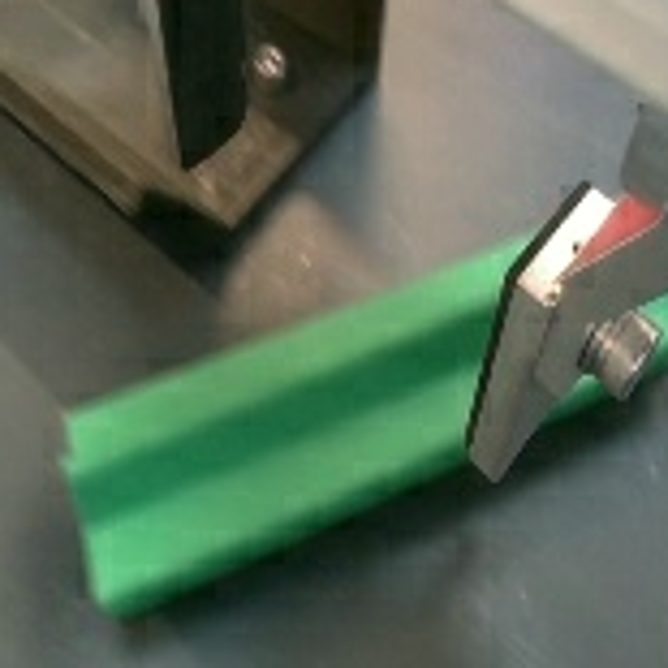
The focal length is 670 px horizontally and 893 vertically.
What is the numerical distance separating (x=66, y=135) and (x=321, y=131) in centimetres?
8.1

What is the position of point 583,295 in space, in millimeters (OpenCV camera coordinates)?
(39, -4, 106)

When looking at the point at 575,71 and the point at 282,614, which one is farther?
the point at 575,71

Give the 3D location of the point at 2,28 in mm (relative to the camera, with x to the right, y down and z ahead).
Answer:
(-112, -77, 226)

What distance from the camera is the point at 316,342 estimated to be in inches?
5.80

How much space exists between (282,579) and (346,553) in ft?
0.05

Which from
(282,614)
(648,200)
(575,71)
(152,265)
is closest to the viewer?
(648,200)

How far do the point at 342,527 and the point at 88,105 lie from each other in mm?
130

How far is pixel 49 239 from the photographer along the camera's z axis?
7.60 inches

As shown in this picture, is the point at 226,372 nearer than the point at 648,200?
No

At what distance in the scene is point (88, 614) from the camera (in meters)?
0.14

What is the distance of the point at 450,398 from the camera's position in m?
0.15

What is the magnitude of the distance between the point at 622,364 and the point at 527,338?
0.01 m

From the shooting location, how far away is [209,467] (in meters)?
0.13

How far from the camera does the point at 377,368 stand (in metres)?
0.14

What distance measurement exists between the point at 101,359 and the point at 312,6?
11.4 centimetres

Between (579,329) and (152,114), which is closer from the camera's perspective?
(579,329)

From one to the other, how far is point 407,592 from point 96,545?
0.07 metres

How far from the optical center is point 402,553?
153 millimetres

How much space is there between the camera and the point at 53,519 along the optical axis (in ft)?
0.50

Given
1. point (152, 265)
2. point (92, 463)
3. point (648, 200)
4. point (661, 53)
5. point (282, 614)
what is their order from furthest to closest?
point (152, 265)
point (282, 614)
point (92, 463)
point (648, 200)
point (661, 53)

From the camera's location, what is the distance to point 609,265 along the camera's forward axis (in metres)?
0.10

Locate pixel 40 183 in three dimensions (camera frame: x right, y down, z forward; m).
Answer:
(-0.089, -0.034, 0.204)
